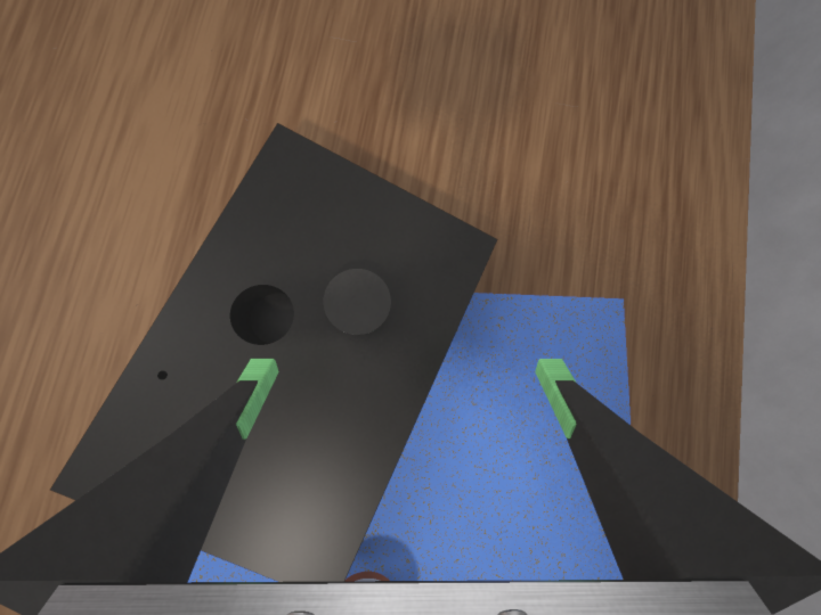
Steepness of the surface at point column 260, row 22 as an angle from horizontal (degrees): 0°
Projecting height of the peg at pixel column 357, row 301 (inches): 0.4 in
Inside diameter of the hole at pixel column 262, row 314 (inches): 1.2 in
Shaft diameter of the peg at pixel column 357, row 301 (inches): 1.3 in
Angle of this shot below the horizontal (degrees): 80°
